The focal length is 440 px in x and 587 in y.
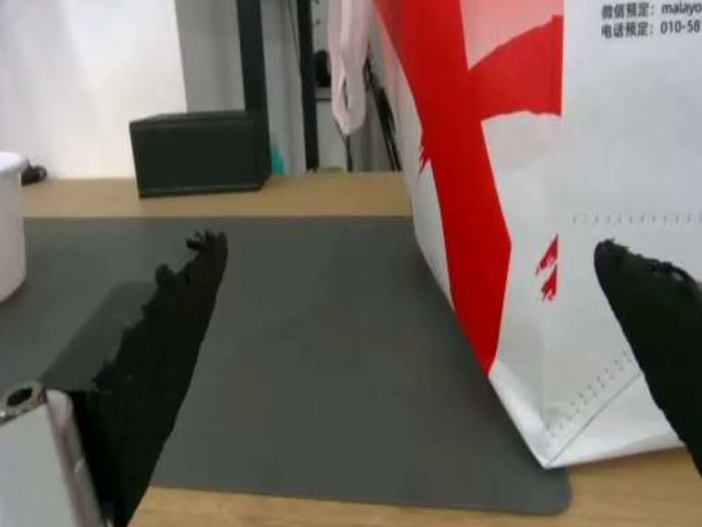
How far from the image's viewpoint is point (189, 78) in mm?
887

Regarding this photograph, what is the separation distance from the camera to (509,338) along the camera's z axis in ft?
0.715

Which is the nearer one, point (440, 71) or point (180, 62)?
point (440, 71)

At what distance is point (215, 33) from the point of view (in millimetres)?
977

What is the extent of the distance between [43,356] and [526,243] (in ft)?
1.178

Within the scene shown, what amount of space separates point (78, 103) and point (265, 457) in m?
0.878

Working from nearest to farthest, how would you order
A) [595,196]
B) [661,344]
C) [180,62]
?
[661,344] < [595,196] < [180,62]

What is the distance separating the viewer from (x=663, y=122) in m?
0.193

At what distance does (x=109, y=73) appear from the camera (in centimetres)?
86.7

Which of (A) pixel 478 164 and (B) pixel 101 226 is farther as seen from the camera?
(B) pixel 101 226

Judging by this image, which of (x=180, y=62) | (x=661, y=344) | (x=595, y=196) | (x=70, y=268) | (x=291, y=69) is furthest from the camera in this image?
(x=291, y=69)

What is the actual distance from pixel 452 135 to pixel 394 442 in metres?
0.127

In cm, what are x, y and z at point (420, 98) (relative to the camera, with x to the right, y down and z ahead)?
(3.6, -6.4, 22.2)

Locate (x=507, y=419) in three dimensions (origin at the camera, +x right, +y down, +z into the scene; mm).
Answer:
(90, 67, 248)

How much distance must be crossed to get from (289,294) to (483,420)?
0.676 feet

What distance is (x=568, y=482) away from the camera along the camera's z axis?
0.679 feet

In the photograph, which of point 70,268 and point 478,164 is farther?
point 70,268

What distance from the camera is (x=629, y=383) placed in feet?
0.672

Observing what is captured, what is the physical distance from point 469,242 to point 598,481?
0.107 meters

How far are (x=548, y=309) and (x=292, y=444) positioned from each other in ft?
0.476

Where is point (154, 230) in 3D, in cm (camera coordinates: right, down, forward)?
(-25.8, -3.3, 59.1)

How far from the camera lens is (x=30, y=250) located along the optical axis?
55.5 cm

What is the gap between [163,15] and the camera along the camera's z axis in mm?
828
